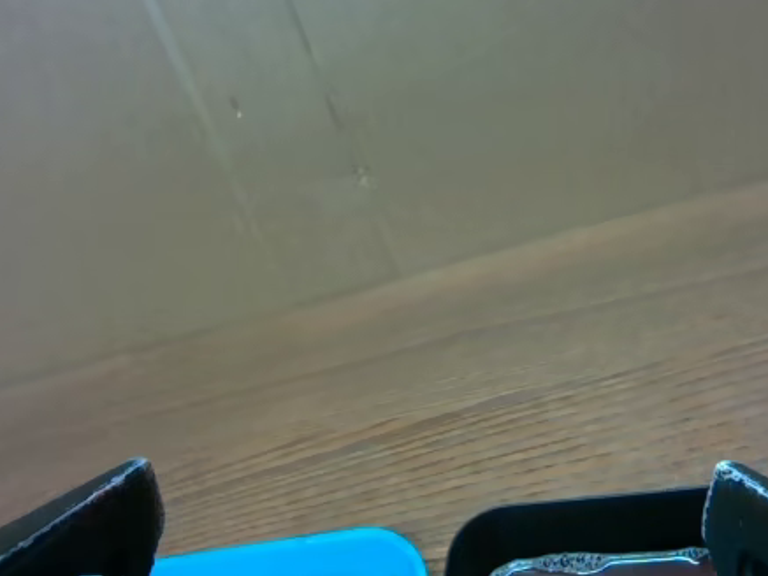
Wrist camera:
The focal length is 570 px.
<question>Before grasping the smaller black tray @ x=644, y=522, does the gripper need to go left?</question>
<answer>nope</answer>
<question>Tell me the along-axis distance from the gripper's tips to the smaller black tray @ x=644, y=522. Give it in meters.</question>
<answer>0.114</answer>
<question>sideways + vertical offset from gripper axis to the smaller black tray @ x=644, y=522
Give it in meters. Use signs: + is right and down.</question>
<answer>0.094, 0.132</answer>
